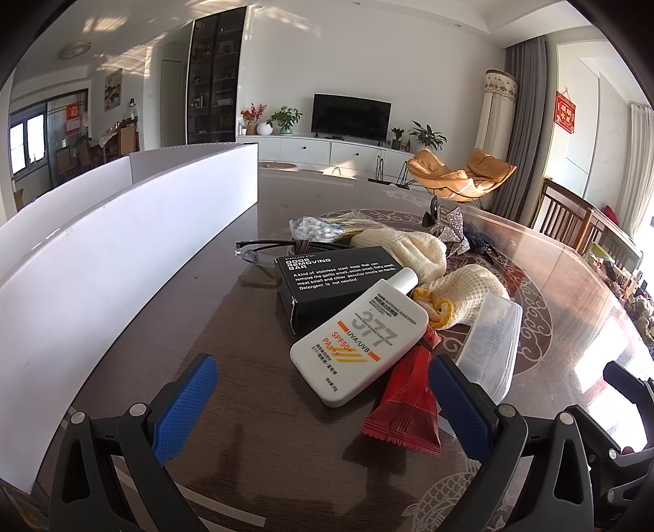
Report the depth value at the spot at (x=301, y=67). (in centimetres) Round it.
208 centimetres
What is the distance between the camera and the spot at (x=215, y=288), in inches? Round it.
8 inches
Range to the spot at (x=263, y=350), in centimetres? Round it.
16 centimetres
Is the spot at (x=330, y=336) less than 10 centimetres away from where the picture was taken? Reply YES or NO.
NO
